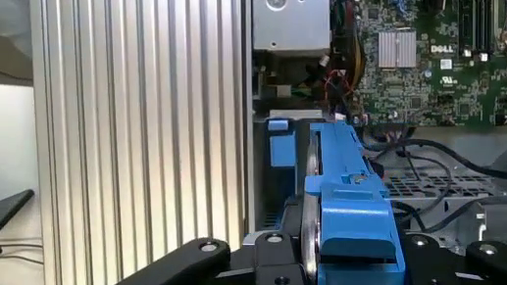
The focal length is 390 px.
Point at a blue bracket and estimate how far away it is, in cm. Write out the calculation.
Position in the image: (361, 270)
Edge pixels: (320, 222), (392, 215)
Span in the image = √((392 − 320)² + (222 − 215)²) = 72 px
Real span ≈ 2.1 cm
Depth = focal length × real span ÷ span in the image = 390 × 2.1 ÷ 72 = 11.4 cm
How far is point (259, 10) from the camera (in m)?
0.320
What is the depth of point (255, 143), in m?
0.331
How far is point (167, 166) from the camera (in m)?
0.500
